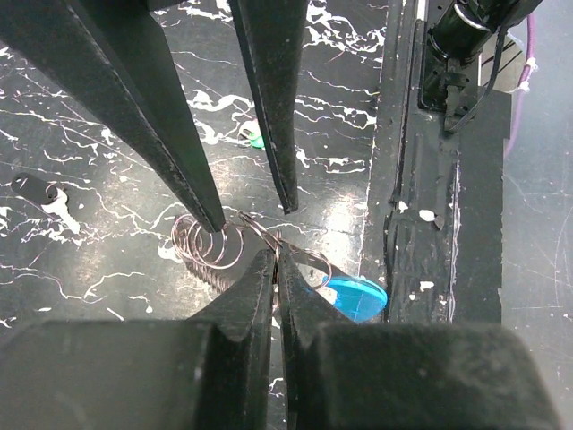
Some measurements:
- Say the depth of point (233, 49). In centimetres, please. Round it. Reply in plain English.
- The estimated depth of point (233, 49) from the camera is 41 centimetres.
- What's the difference between how far point (495, 65) is and how far point (47, 313) is from the camera in centimetres? Round it. Reply in plain English.
- Along the optical axis, point (495, 65) is offset behind point (47, 313) by 7 centimetres.
- Judging by depth only, is point (279, 125) nearer to the viewer than point (310, 56)?
- yes
- please estimate depth for point (438, 156)
In centimetres, please. Round it. Reply in plain English.
- From where the picture was taken, point (438, 156) is about 40 centimetres away.
- What is the Euclidean distance between point (438, 156) and point (279, 125) in centimetres? Round it. Reply in plain English.
- Point (438, 156) and point (279, 125) are 36 centimetres apart.
- Where along the depth axis is point (363, 128), counting from the camera in centimetres? Round it. Reply in plain English.
- The image puts point (363, 128) at a depth of 40 centimetres.
